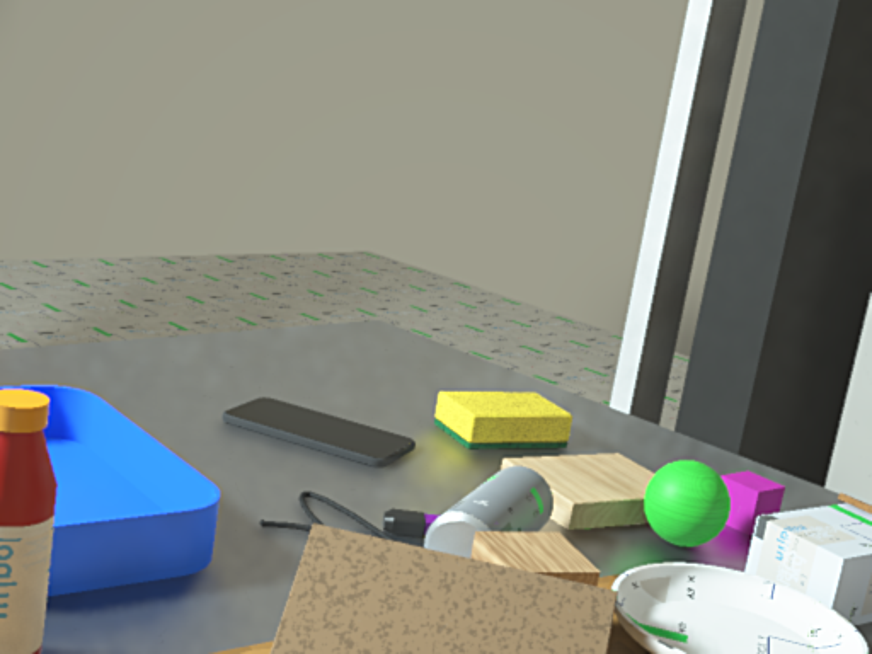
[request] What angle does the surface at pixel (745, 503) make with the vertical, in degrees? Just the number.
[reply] 0
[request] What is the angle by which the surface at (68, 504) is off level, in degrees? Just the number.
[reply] 0
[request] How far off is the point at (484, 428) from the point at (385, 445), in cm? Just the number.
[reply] 10
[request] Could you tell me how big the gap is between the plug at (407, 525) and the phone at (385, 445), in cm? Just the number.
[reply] 12
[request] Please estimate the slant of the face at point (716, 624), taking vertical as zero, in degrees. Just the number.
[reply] 90
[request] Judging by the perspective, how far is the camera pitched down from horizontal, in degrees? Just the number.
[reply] 13
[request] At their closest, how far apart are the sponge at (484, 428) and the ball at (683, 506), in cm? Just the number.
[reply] 18
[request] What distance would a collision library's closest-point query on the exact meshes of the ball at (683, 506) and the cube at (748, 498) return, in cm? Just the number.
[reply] 4
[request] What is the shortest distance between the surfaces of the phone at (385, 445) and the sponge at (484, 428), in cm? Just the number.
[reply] 5
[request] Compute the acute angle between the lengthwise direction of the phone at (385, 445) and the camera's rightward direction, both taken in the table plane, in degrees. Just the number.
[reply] 23
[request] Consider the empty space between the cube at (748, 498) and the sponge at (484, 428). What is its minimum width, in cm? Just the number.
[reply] 17
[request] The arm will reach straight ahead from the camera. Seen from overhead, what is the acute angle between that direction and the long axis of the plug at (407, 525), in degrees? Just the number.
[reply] 83
